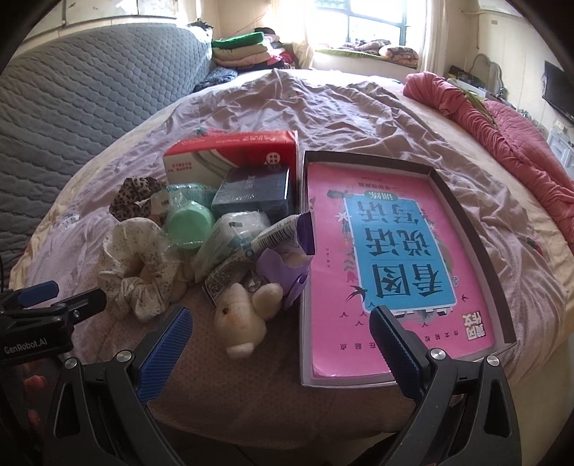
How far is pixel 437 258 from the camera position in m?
0.214

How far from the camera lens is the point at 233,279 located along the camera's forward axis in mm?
179

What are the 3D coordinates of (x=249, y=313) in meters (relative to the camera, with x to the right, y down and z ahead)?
(-0.023, 0.046, 0.145)

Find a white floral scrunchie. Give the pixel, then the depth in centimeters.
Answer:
(138,265), 18.6 centimeters

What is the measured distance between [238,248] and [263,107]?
544 mm

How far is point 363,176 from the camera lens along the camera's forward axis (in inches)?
12.22

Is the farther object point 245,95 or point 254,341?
point 245,95

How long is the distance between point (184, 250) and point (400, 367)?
18.7 centimetres

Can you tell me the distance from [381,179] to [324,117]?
316 millimetres

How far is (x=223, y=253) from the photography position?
0.174 metres

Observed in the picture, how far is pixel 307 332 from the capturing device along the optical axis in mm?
163

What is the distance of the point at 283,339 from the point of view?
6.76 inches

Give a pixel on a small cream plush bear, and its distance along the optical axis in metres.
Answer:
(243, 315), 0.142 metres

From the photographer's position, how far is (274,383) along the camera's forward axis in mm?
151

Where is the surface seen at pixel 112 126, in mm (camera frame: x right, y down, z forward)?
(-616, -428, 532)

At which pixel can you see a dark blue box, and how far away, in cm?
(251, 195), 20.5 cm

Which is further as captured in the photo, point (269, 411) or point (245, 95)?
point (245, 95)

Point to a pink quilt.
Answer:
(502, 118)

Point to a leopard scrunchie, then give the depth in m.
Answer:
[134,195], 0.225 m

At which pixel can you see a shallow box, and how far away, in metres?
[463, 222], 0.226 metres

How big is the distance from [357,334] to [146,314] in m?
0.189

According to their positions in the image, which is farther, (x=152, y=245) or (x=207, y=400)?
(x=152, y=245)

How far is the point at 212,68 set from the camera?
1.259m
